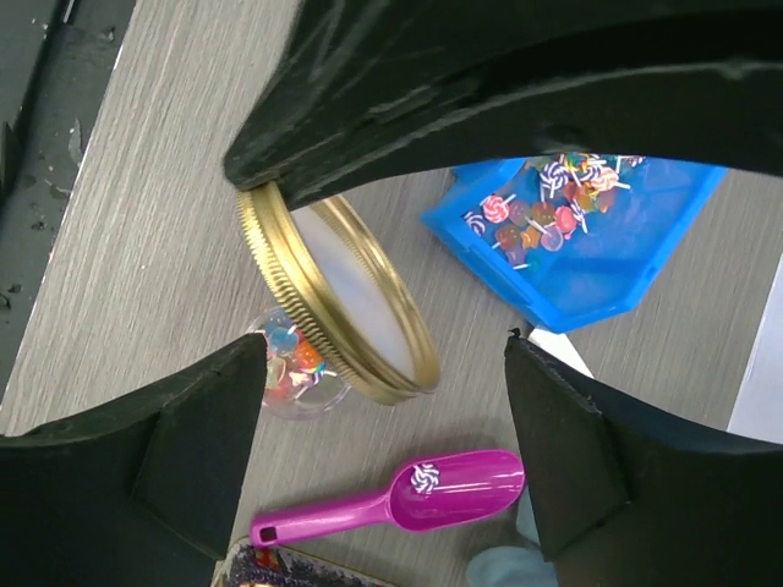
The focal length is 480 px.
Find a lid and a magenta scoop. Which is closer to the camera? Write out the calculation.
Lid: pixel (330, 256), depth ≈ 15.8 cm
Magenta scoop: pixel (458, 488), depth ≈ 42.0 cm
Compare the depths: 15.8 < 42.0
Closer to the camera: lid
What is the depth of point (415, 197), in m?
0.411
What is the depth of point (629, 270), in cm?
36.9
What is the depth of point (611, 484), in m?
0.078
